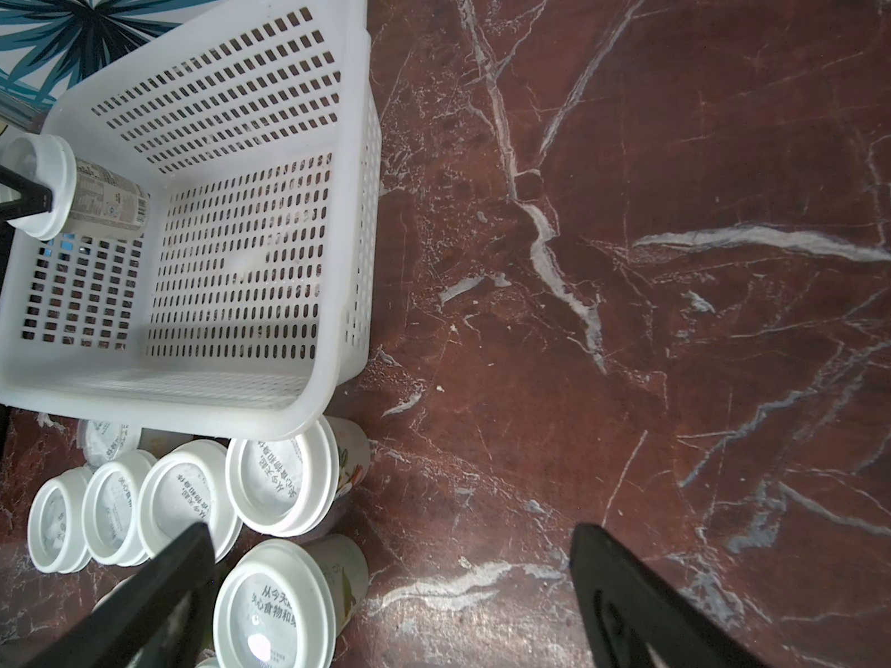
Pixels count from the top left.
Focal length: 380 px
Depth aside, aligning with the held cup @ (x=94, y=197) needs a move of 237 millimetres left and 41 millimetres up.
Along where the gripper points, the separation between its tips and the held cup @ (x=94, y=197) is 245 millimetres.
